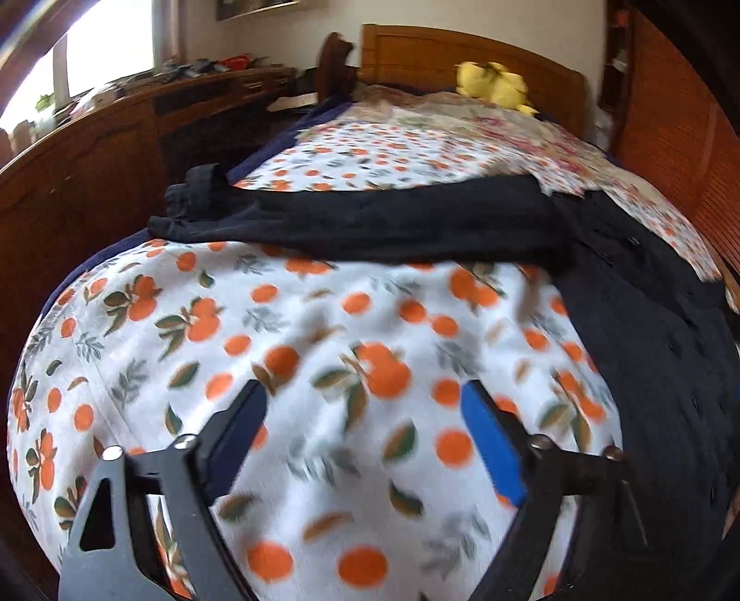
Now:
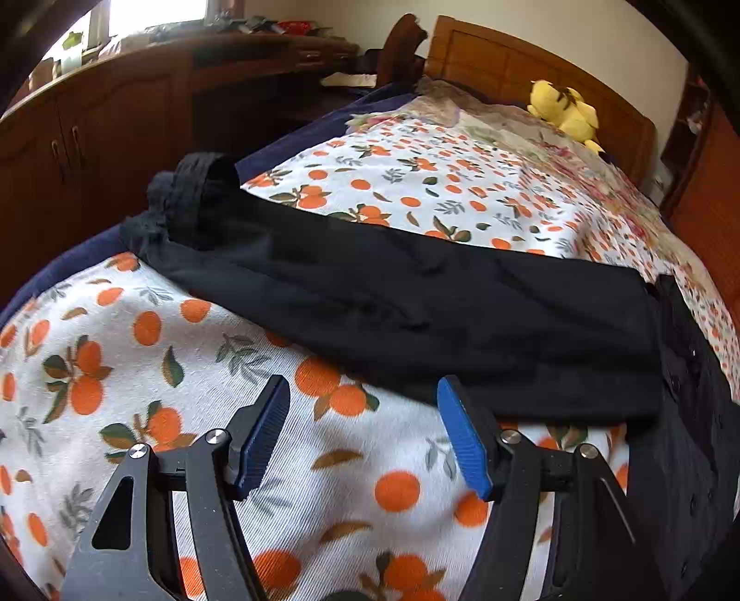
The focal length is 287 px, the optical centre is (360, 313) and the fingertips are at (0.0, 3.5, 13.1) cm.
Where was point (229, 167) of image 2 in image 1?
[223, 171]
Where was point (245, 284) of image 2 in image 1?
[247, 227]
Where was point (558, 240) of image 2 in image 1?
[468, 175]
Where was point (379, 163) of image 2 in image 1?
[325, 158]
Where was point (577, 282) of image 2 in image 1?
[471, 188]
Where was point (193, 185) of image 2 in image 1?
[203, 181]
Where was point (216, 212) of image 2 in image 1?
[220, 195]
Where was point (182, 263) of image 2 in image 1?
[202, 229]
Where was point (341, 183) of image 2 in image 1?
[298, 175]
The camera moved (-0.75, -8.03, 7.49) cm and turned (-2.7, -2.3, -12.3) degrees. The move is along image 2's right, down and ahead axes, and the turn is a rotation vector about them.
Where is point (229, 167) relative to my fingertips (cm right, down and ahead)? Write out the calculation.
In image 1: (223, 171)
Lens distortion: too large to triangulate
Estimated depth ≈ 16.7 cm
Right of the camera ≈ -9.2 cm
Down from the camera ≈ -10.3 cm
Offset = (right, down, depth) - fingertips = (-9.2, -10.3, 16.7) - (0.0, 3.5, 13.1) = (-9.2, -13.8, 3.6) cm
Between the fingers? no
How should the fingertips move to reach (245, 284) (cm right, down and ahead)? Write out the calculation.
In image 1: (247, 227)
Lens distortion: too large to triangulate
Estimated depth ≈ 13.8 cm
Right of the camera ≈ -5.9 cm
Down from the camera ≈ -1.5 cm
Offset = (right, down, depth) - fingertips = (-5.9, -1.5, 13.8) - (0.0, 3.5, 13.1) = (-5.9, -5.0, 0.7) cm
Between the fingers? no
